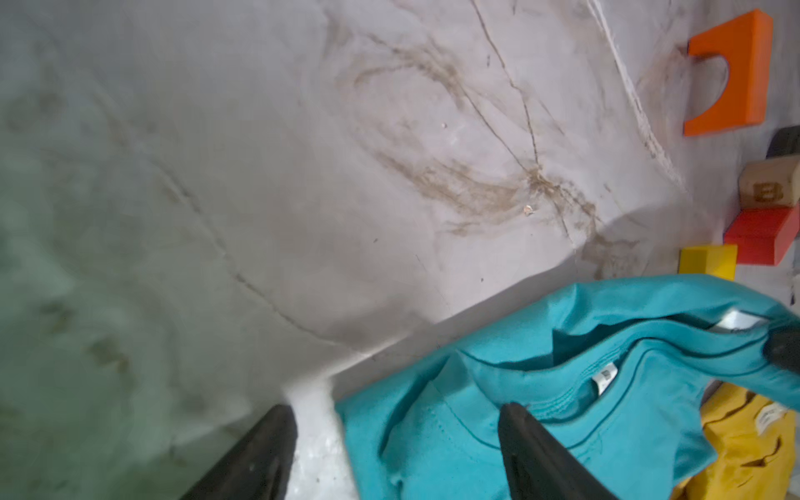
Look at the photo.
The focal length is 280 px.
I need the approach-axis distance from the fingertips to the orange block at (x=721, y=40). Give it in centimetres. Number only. 14.7
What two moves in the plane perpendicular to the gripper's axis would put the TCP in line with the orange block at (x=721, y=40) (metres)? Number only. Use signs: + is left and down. -0.199, -0.121
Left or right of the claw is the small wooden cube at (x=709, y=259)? right
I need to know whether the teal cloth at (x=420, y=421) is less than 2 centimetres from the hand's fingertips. yep
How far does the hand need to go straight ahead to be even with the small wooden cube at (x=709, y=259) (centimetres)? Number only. 11.2
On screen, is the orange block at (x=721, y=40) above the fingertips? yep
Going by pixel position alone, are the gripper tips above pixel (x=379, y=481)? yep
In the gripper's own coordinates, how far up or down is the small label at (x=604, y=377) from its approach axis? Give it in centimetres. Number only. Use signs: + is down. 3.5
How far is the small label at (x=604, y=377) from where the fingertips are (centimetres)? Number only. 12.6
